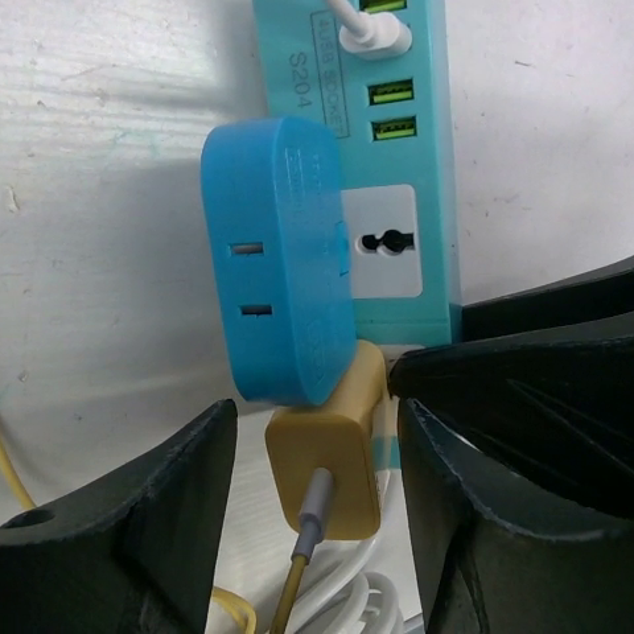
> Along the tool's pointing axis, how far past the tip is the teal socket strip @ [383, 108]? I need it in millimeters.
51 mm
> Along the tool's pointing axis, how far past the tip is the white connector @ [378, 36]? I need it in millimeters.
52 mm
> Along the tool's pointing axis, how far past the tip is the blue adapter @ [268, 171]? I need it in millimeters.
10 mm
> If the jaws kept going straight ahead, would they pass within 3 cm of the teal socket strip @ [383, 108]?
no
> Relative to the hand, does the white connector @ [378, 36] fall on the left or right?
right
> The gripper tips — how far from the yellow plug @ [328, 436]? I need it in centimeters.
2.2 cm
